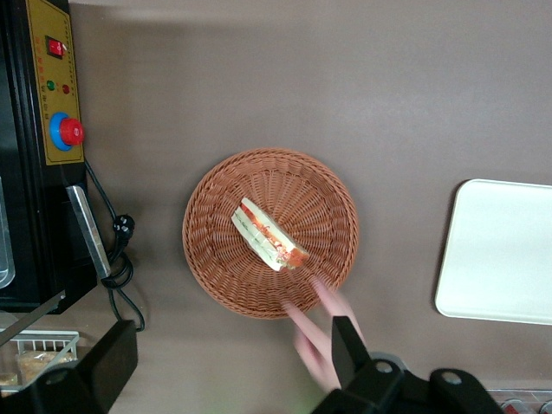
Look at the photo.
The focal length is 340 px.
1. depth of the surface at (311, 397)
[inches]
I'd say 26.7 inches.
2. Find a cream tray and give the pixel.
(501, 249)
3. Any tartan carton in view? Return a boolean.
False
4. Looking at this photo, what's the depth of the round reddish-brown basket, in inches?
23.2 inches or so.
